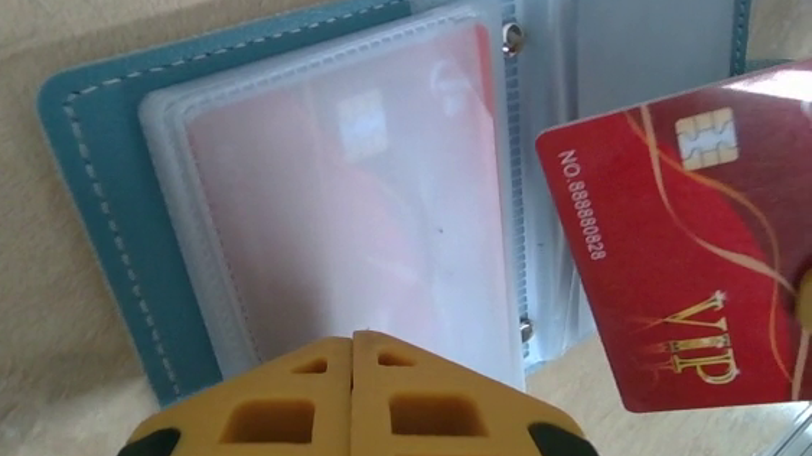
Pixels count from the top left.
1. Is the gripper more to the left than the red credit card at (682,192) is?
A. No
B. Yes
B
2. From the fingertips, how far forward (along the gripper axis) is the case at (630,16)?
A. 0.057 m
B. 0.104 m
A
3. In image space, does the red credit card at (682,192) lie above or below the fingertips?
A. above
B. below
A
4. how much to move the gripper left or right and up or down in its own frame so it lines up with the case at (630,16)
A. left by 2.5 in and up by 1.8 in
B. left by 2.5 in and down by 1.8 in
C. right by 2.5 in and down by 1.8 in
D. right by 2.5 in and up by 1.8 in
D
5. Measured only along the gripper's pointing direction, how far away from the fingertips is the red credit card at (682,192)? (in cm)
2.1 cm.
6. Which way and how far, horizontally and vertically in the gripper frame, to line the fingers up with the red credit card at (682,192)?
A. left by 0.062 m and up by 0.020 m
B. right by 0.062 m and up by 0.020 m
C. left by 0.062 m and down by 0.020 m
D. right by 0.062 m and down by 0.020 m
B
